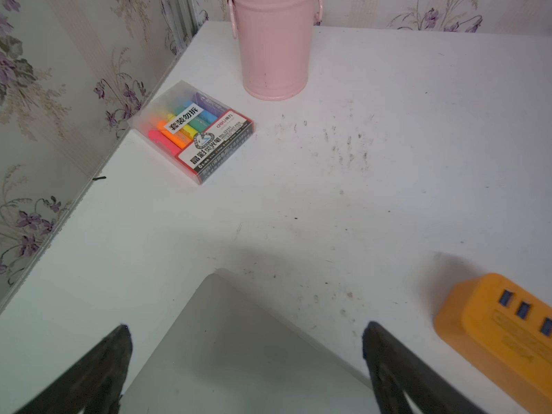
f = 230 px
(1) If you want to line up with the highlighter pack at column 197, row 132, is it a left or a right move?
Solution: It's left for the highlighter pack at column 197, row 132.
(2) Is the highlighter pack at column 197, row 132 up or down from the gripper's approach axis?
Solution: It's up in the gripper's frame.
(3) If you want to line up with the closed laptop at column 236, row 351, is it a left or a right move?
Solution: It's left for the closed laptop at column 236, row 351.
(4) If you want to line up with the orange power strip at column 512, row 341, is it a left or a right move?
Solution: It's right for the orange power strip at column 512, row 341.
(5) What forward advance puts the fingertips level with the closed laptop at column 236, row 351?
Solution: 5.0 centimeters in the pointing direction.
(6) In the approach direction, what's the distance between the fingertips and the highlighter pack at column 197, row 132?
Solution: Close to 23.7 centimeters.
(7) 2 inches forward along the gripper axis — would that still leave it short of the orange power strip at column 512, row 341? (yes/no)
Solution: no
